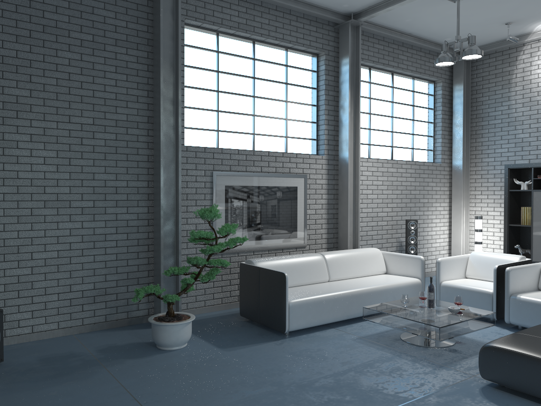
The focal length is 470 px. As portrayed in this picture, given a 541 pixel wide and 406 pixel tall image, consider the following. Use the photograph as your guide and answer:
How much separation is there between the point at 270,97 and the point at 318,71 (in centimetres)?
94

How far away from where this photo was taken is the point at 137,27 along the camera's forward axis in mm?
5152

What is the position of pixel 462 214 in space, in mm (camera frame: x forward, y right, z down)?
(8278, 3384, 201)

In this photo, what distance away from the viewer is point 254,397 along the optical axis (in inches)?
131

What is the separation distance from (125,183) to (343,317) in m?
2.79

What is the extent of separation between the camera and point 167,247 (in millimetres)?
5166

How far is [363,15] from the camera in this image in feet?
21.4

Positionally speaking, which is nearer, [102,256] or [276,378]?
[276,378]

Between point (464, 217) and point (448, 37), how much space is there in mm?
3117

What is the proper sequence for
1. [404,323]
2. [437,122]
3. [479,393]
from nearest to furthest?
1. [479,393]
2. [404,323]
3. [437,122]

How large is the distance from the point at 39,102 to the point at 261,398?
3475mm

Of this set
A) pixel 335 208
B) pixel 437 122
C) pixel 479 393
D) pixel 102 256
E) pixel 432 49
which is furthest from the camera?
pixel 437 122

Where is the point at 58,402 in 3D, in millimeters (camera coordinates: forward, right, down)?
(3250, -1468, 1380)

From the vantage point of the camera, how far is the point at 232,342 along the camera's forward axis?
455cm

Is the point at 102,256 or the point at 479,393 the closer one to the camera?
the point at 479,393

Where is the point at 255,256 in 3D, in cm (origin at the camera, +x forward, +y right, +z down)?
(611, -20, 70)

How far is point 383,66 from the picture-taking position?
7558 millimetres

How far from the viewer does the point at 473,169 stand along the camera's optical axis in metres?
8.44

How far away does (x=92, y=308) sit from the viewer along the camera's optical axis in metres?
4.92

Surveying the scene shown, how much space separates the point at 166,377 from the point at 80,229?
1.96 metres

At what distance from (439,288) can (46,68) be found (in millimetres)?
5030

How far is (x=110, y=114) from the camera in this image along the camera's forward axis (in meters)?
5.00

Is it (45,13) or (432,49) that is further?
(432,49)
